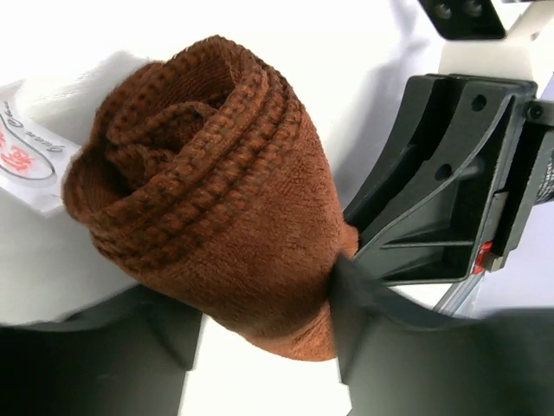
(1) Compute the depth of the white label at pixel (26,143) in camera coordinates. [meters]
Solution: 0.096 m
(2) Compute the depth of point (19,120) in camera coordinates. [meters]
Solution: 0.093 m
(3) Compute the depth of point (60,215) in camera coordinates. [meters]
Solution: 0.108 m
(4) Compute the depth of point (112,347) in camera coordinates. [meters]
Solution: 0.062 m
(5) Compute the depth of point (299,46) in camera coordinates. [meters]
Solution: 0.156 m
